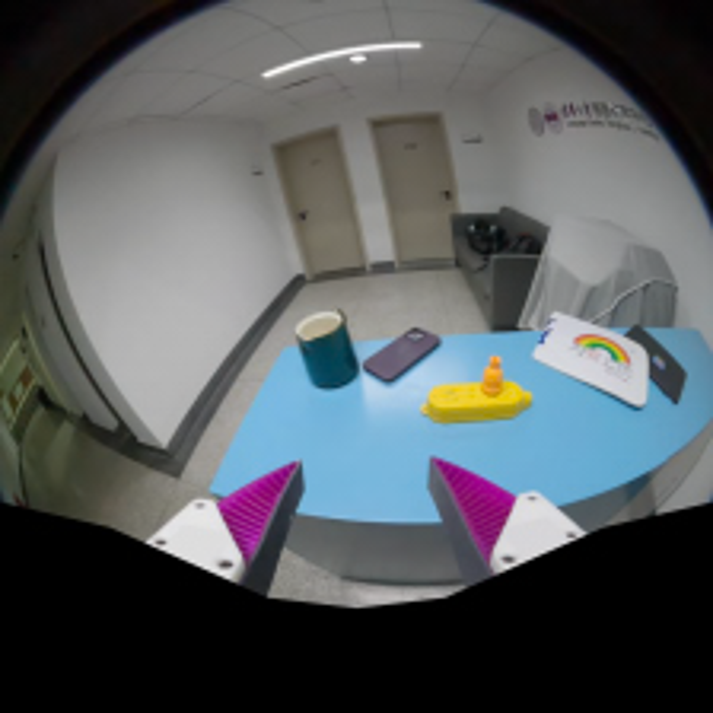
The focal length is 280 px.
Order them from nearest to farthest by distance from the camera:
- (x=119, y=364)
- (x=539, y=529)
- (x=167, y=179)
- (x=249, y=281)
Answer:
1. (x=539, y=529)
2. (x=119, y=364)
3. (x=167, y=179)
4. (x=249, y=281)

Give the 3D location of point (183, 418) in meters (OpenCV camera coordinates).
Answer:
(-1.258, 0.455, 1.693)

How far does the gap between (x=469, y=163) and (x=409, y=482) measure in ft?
11.830

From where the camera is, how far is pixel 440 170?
2818 mm

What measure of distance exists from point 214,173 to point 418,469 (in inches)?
115.98

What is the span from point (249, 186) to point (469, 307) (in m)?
2.781

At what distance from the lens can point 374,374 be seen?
528mm

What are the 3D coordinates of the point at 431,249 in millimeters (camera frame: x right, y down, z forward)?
(994, -1417, 3458)

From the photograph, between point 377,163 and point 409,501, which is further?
point 377,163

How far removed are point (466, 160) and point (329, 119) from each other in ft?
5.849

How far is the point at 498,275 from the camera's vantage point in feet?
5.184

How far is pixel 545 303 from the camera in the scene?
987 mm

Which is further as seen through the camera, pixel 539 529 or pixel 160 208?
pixel 160 208

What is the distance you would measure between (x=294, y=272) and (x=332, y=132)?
82.60 inches

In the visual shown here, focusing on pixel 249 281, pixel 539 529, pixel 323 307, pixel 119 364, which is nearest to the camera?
pixel 539 529

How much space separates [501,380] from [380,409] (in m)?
0.203

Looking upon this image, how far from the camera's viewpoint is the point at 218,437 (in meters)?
1.652

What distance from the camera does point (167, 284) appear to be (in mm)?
1617

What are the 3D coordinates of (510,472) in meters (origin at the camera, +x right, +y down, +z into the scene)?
(0.209, 0.159, 0.311)

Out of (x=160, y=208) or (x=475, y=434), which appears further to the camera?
(x=160, y=208)

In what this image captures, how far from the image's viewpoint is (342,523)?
0.323 meters

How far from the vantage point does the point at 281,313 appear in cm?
312.9

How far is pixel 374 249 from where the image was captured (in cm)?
349.3
